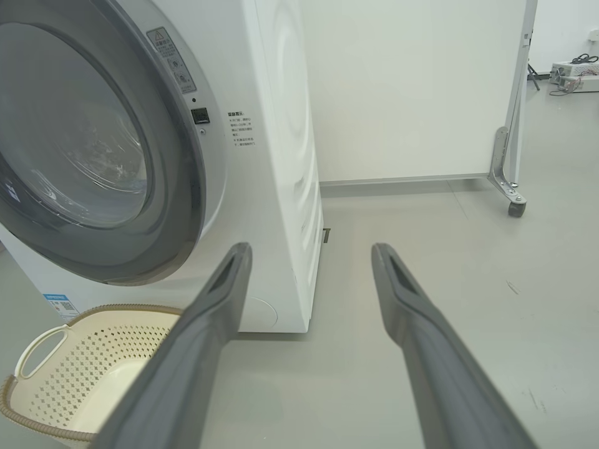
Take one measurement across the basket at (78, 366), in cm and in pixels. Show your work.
Real size ≈ 23.2 cm
Edges: (33, 430), (123, 305)
Apparent size = √((123 - 33)² + (430 - 305)²) = 154 px
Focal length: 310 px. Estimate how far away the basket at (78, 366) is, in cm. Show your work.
Depth = focal length · real size / apparent size = 310 · 23.2 / 154 = 46.7 cm
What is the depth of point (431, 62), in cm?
84.1
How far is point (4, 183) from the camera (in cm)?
49.4
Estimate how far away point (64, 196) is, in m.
0.523
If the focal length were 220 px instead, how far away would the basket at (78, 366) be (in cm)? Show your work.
Depth = focal length · real size / apparent size = 220 · 23.2 / 154 = 33.1 cm
